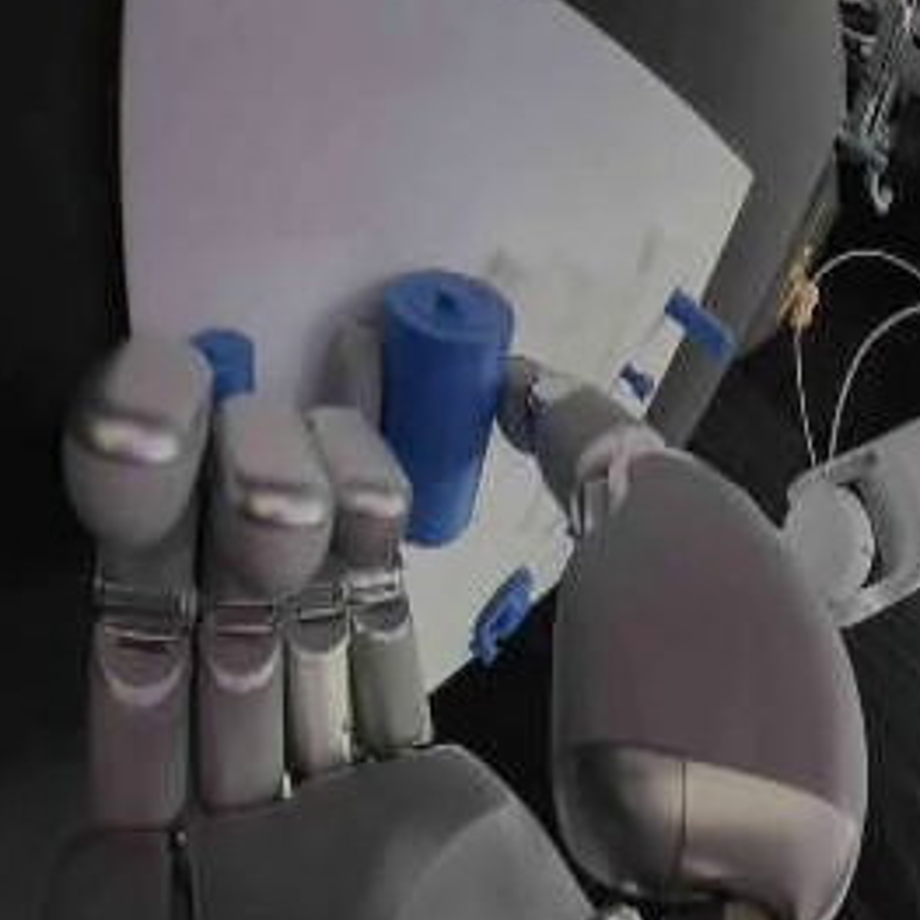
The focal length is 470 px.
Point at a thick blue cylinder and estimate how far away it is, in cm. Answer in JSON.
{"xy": [442, 334], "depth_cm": 10.6}
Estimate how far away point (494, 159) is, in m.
0.120
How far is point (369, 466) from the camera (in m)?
0.086
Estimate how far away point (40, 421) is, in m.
0.078
